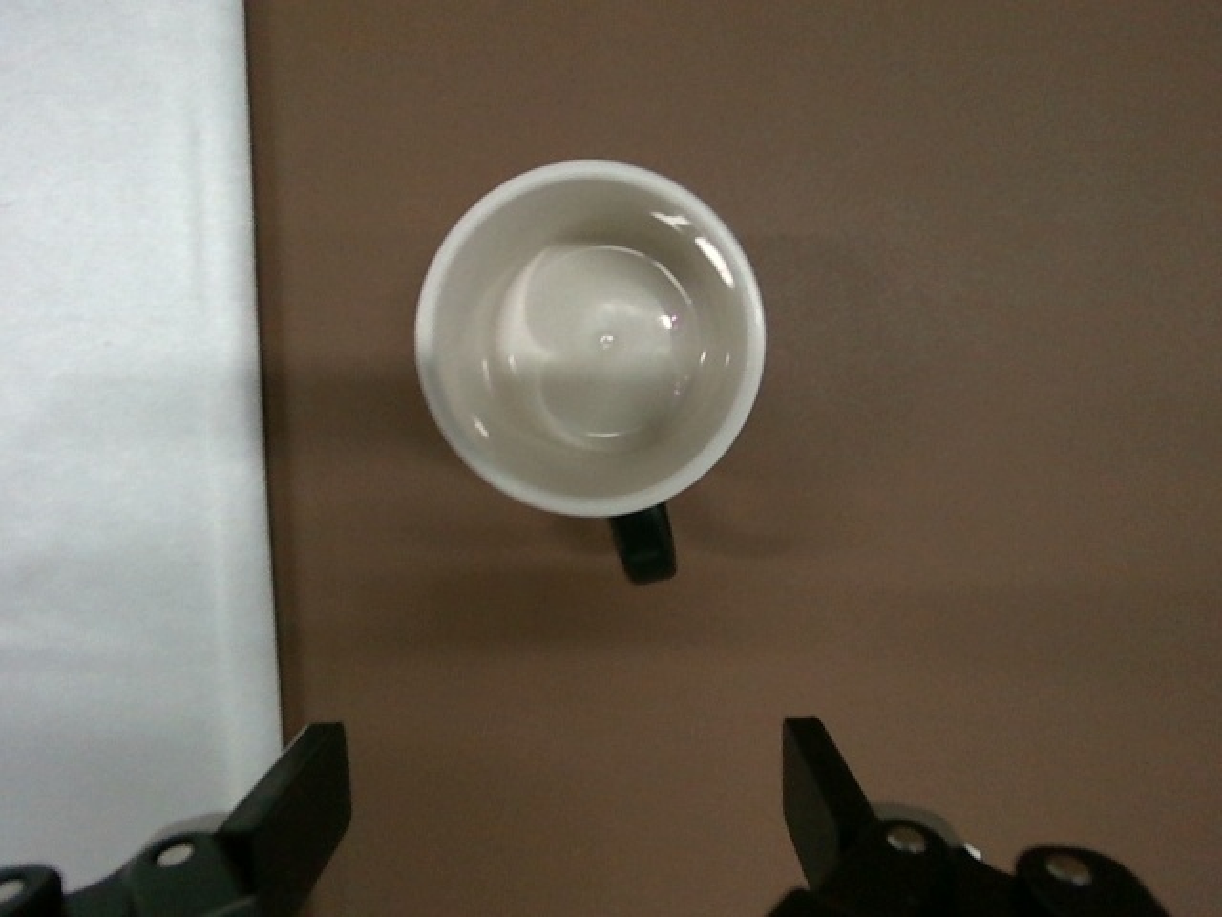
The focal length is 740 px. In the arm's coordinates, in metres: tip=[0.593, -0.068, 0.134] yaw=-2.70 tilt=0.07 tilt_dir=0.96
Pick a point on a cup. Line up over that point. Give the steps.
Cup: at (592, 310)
Going straight down, the gripper lands at: (605, 559)
Error right in the picture ≈ -0.002 m
Error up in the picture ≈ 0.098 m
Picture right, in the arm's axes = (cos(yaw), sin(yaw)) = (cos(-2.70), sin(-2.70)) = (-0.904, -0.427)
Picture up, in the arm's axes = (-sin(yaw), cos(yaw)) = (0.427, -0.904)
Move = error right * picture right + error up * picture up = -0.002 * (-0.904, -0.427) + 0.098 * (0.427, -0.904) = (0.044, -0.088) m
Target = tip + move = (0.593, -0.068) + (0.044, -0.088) = (0.637, -0.156) m
Distance to move = sqrt(0.044^2 + (-0.088)^2) = 0.098 m
Already lined up (within 0.02 m)? 0.098 >= 0.02, so no
